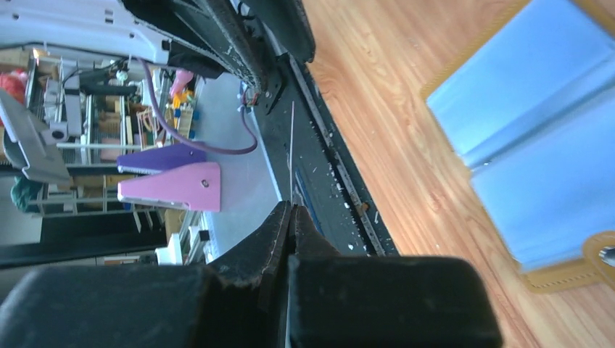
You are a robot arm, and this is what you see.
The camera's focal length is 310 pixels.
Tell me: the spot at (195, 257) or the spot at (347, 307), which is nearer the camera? the spot at (347, 307)
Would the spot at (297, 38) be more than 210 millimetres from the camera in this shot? no
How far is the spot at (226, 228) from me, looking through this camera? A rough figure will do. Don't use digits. six hundred seventy-seven millimetres
